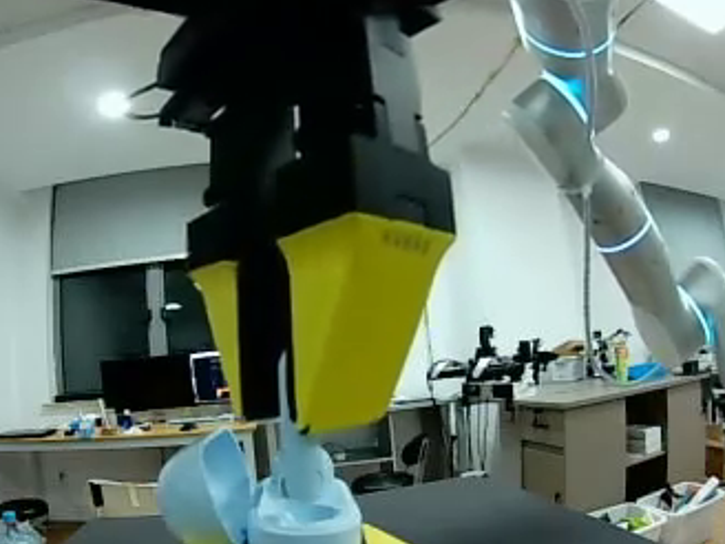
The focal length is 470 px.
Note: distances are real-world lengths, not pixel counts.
range the point at (78, 25) to the point at (684, 425) = 3.31 metres
the point at (659, 394) z distance from camera = 1.93 metres
less depth (the point at (505, 204) vs the point at (158, 54)) = The point at (158, 54)
the point at (78, 25) depth (from camera) = 1.49 metres
measured depth of the point at (109, 158) = 2.67 metres
straight-line distance the point at (505, 204) to the point at (109, 158) = 2.76 metres
camera range to the point at (489, 461) = 2.36 metres
distance between the point at (489, 461) and the point at (659, 394) = 1.01 metres
